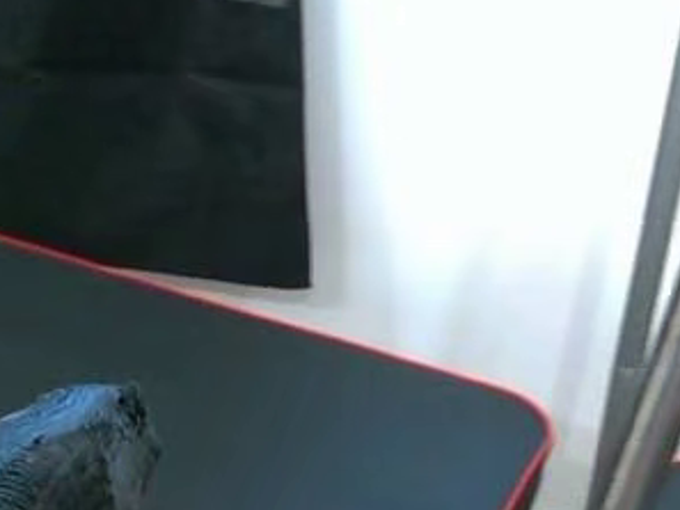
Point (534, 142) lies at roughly 77 cm from the camera.
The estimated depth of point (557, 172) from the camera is 77 cm.
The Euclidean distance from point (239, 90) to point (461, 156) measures 19 cm.
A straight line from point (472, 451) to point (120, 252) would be 45 cm long.
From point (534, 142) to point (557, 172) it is 3 cm.
